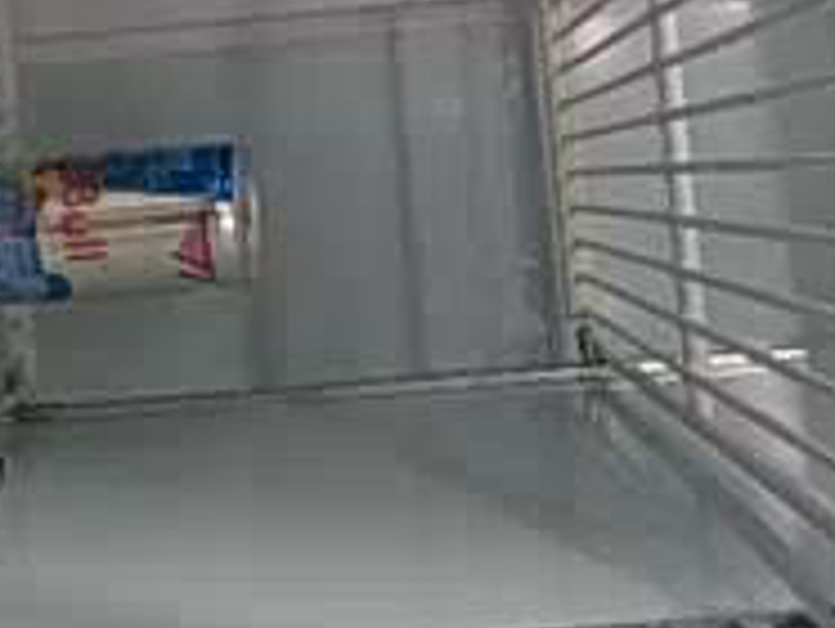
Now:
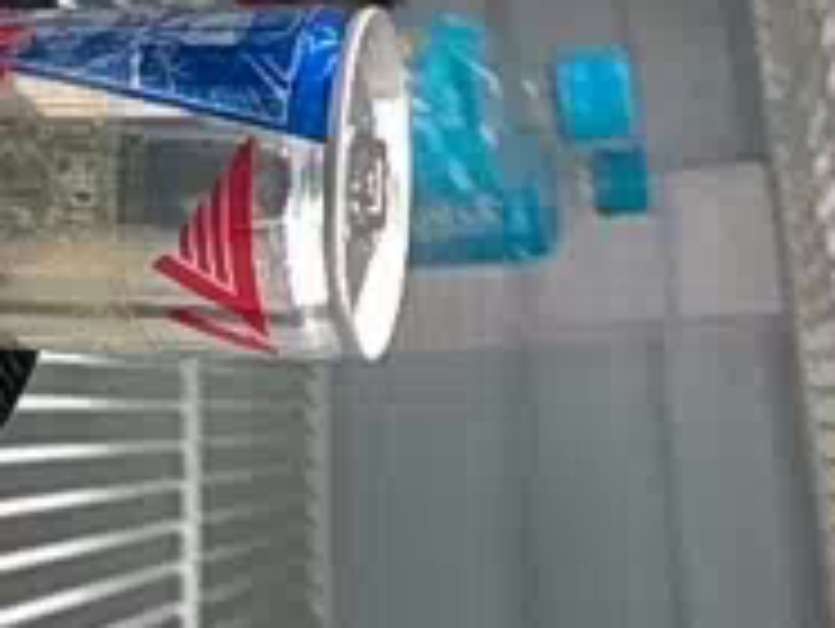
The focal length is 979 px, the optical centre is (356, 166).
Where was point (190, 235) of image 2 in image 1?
moved
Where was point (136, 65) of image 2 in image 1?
moved
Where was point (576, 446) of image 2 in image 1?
[308, 146]
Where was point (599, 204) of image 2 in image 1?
out of view
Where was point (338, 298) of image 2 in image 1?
moved
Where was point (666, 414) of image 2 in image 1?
[404, 107]
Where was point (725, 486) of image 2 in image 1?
[461, 178]
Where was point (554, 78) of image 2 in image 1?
out of view
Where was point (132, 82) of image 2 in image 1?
moved
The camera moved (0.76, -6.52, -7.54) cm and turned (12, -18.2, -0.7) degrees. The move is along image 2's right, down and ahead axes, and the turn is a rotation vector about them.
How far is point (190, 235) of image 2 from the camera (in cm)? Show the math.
Match in image 1: it moved, so can't triangulate
Depth ≈ 12.8 cm
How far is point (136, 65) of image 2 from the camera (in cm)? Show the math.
Match in image 1: it moved, so can't triangulate
Depth ≈ 13.6 cm
